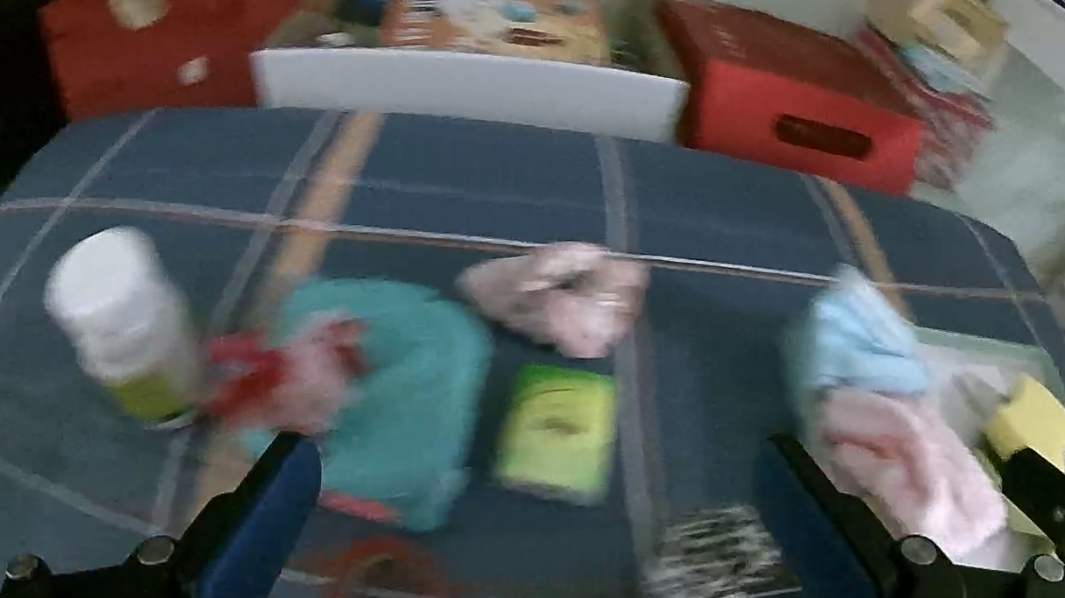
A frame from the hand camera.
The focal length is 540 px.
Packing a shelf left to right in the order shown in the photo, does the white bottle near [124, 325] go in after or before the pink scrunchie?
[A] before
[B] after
A
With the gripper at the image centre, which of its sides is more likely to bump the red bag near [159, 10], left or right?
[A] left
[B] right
A
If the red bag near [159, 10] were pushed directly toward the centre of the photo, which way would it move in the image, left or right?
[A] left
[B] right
B
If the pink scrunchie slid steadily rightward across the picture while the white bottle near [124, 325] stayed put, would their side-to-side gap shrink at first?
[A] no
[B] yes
A
